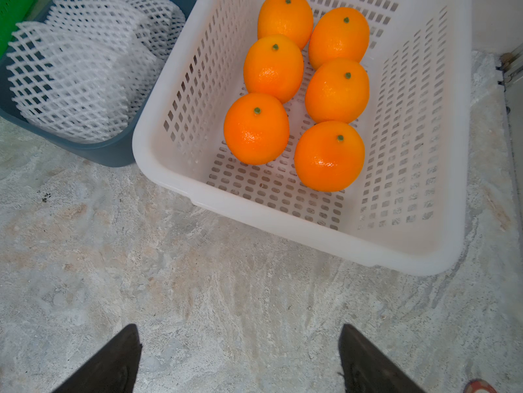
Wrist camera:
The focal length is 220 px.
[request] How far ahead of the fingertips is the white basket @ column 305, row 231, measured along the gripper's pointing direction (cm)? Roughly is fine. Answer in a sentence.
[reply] The white basket @ column 305, row 231 lies ahead of the gripper tips, along the gripper axis, by 8 centimeters.
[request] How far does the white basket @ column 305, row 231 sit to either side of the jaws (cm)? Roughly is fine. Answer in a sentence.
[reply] The left/right gap between the gripper fingers and the white basket @ column 305, row 231 measures 5 centimeters right.
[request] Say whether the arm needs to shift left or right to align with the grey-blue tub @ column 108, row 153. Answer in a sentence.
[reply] In this image, the grey-blue tub @ column 108, row 153 sits on the gripper's left.
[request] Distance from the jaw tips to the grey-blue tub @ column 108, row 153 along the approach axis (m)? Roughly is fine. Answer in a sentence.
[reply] Moving straight along its axis, the tool tip reaches the level of the grey-blue tub @ column 108, row 153 after 0.17 meters.
